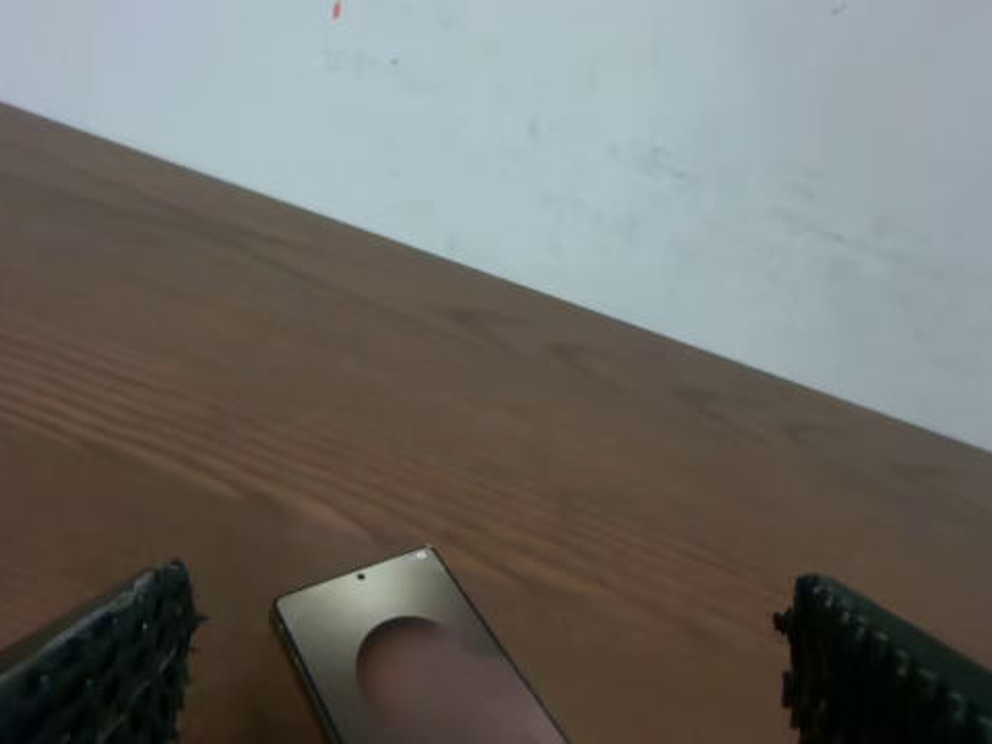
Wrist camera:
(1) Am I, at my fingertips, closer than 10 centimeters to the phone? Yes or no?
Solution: No.
